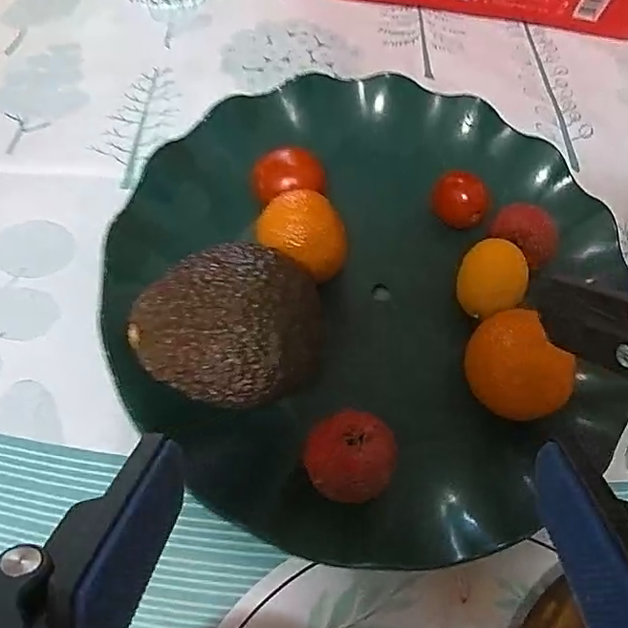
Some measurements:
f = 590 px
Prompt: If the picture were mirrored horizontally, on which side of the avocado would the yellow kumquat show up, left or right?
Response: left

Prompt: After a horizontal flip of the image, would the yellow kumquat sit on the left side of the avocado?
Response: yes

